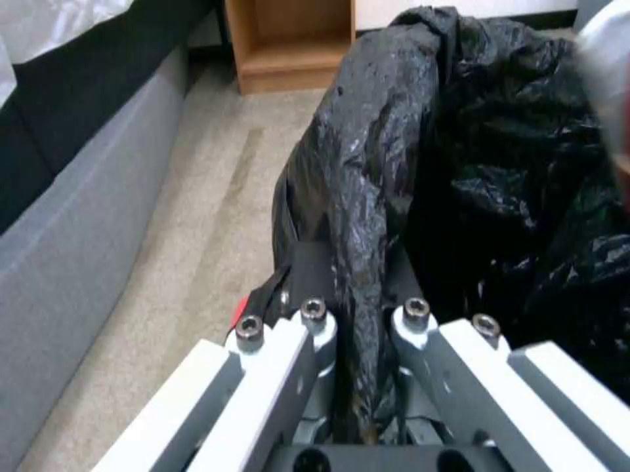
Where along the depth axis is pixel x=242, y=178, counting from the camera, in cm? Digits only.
79.0

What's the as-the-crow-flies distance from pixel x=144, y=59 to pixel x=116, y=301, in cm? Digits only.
41.5

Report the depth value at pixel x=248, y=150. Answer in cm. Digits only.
87.5

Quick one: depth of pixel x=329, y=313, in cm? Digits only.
10.2

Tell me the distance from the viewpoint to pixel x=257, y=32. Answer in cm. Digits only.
127.3

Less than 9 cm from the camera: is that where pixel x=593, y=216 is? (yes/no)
No

